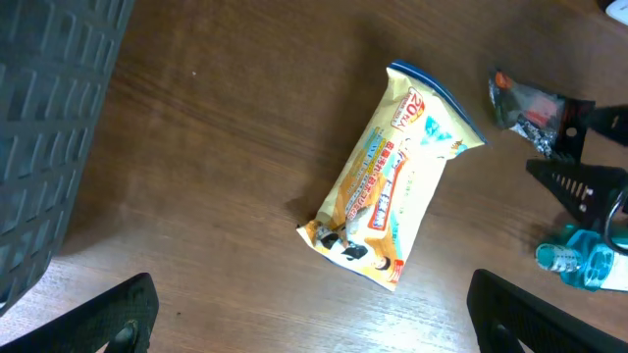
[request] If the image centre were the origin and the x-axis pointed right, would the orange-and-yellow packet seen at (419, 131)'s x value be positive or negative?
[reply] positive
[request] Taking the top-left corner as the origin, which would have the maximum y pixel coordinate, the orange-and-yellow packet seen at (419, 131) or the blue bottle seen at (592, 268)?
[reply] the blue bottle
[request] Between the orange-and-yellow packet seen at (419, 131) and the blue bottle seen at (592, 268), which would max() with key set to pixel x return, the orange-and-yellow packet seen at (419, 131) or the blue bottle seen at (592, 268)?
[reply] the blue bottle
